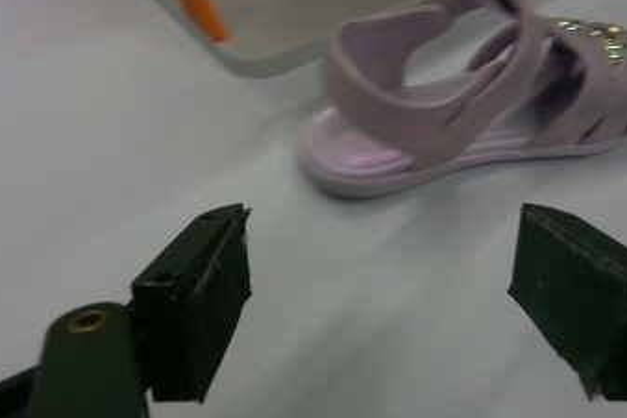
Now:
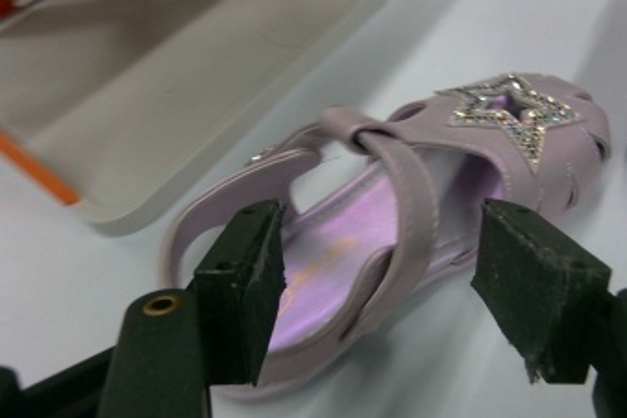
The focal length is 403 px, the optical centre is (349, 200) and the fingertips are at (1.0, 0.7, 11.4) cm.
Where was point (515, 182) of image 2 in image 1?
[596, 78]
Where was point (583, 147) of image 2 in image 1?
out of view
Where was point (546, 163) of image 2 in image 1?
[622, 78]
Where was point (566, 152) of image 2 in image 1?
out of view
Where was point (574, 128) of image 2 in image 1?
out of view
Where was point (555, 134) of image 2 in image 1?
out of view
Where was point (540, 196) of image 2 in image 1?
[610, 104]
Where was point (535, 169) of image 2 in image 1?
[613, 77]
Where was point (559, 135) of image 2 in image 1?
out of view
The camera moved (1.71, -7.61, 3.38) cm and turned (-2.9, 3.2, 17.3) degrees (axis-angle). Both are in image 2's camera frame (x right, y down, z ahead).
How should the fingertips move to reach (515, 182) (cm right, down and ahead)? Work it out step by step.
Match in image 1: (596, 78)
Lens distortion: small
With the camera's turn undone = (596, 78) rotated by (2.9, -3.2, -17.3) degrees = (522, -5)
Disparity in y = -5 - 182 = -187 px
Pixels from centre = -5 - 200 = -205 px
Depth = (focal length * move down - pixels from centre * move ahead) / disparity = (403 * (-7.61) - (-205) * 3.38) / (-187) = (-3066.83 - (-692.9)) / (-187) = -2373.93 / (-187) = 12.7 cm
Right of the camera = (x - centre x) * depth / focal length = (515 - 349) * 12.7 / 403 = 5.2 cm
Down from the camera = (y - centre y) * depth / focal length = (182 - 200) * 12.7 / 403 = -0.6 cm
From the fingertips = (right, down, depth) - fingertips = (5.2, -0.6, 12.7) - (1.0, 0.7, 11.4) = (4.2, -1.3, 1.3) cm
Would the fingertips close on that exact spot? no
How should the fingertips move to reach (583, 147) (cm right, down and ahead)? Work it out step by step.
Match in image 1: out of view, so can't triangulate
Estimated depth ≈ 14.1 cm
Right of the camera = (x - centre x) * depth / focal length = (583 - 349) * 14.1 / 403 = 8.2 cm
Down from the camera = (y - centre y) * depth / focal length = (147 - 200) * 14.1 / 403 = -1.9 cm
From the fingertips = (right, down, depth) - fingertips = (8.2, -1.9, 14.1) - (1.0, 0.7, 11.4) = (7.2, -2.6, 2.7) cm
Would the fingertips close on that exact spot? no
